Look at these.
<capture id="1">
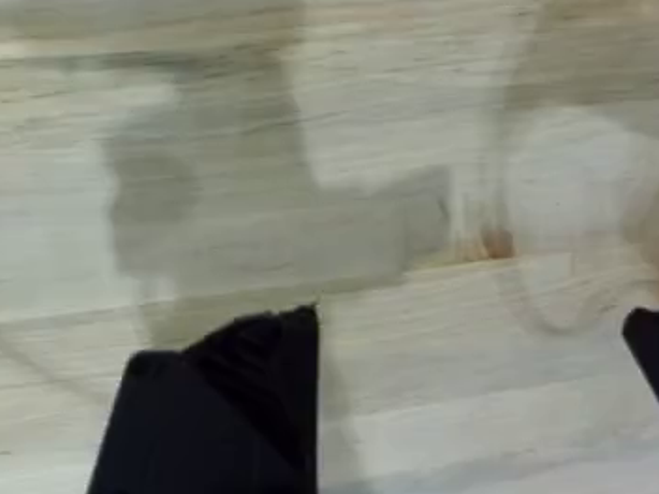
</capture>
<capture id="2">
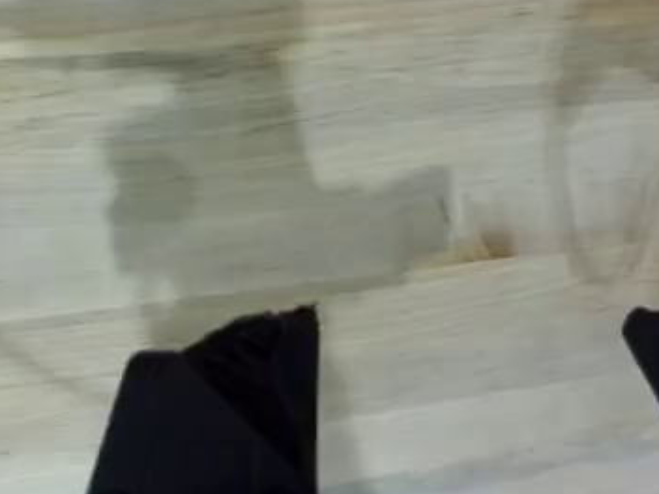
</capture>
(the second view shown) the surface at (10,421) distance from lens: 38.2 cm
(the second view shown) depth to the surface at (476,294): 43.6 cm
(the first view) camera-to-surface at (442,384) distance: 44.3 cm
